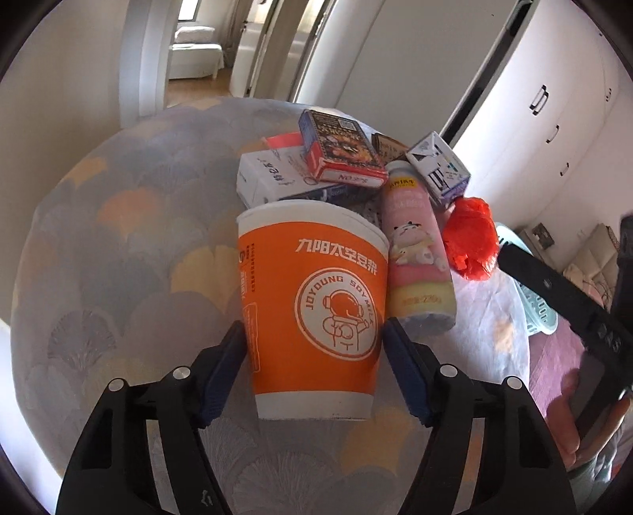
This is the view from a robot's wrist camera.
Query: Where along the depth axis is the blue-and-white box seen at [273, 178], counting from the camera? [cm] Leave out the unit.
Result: 15.7
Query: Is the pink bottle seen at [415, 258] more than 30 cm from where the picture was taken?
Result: no
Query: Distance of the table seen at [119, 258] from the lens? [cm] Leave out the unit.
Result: 12.2
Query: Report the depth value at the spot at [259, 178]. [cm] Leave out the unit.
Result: 15.3
